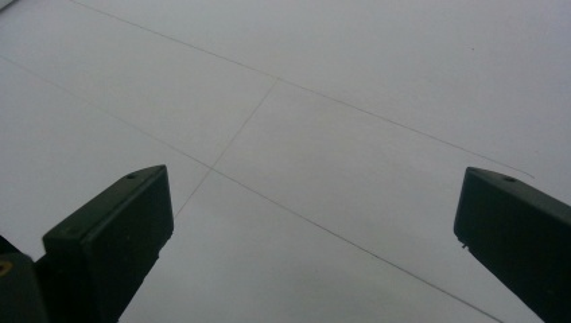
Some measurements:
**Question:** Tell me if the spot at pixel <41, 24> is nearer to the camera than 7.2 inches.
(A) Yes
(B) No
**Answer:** (B)

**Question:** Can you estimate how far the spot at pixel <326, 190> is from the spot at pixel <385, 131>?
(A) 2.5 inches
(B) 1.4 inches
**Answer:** (A)

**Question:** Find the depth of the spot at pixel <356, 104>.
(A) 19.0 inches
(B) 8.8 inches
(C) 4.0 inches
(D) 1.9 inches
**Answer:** (B)

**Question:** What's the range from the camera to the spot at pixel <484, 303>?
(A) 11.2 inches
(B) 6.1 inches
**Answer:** (B)

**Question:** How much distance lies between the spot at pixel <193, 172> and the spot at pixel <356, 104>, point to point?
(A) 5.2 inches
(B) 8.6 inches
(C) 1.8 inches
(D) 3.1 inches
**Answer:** (A)

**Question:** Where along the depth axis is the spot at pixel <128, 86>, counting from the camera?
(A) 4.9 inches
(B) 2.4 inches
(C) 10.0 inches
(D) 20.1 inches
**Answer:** (C)

